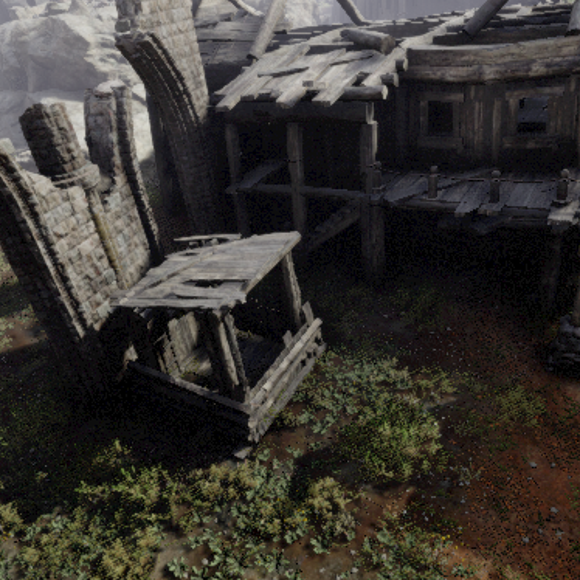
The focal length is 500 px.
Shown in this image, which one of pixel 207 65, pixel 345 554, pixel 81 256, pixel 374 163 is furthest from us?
pixel 207 65

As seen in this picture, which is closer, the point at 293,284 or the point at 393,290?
the point at 293,284

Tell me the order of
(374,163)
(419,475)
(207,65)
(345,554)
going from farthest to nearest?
(207,65), (374,163), (419,475), (345,554)

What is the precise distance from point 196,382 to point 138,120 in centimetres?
2103

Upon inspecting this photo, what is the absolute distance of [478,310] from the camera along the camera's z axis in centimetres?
1351

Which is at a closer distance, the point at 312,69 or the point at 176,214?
the point at 312,69

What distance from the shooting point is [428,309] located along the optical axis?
543 inches

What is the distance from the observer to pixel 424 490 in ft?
29.2

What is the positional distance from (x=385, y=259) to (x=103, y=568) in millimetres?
10845

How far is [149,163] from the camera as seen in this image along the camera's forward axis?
27.4m

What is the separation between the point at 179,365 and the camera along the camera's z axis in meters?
12.5

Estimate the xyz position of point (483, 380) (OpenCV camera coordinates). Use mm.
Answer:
(4513, 2165, 11375)

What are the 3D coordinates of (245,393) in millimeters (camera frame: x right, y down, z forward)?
(-895, 2133, 9898)

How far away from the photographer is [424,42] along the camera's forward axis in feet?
51.9

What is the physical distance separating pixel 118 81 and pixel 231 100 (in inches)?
119

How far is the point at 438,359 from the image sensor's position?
12.1 metres

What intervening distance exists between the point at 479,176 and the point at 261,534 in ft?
35.4

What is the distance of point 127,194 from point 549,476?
11.4 m

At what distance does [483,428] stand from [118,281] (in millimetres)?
9143

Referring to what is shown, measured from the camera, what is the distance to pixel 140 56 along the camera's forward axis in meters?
13.8

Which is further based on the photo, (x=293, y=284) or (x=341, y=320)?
(x=341, y=320)

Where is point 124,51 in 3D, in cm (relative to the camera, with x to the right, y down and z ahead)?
(-432, -613, 1387)

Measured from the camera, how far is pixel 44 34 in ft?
96.7
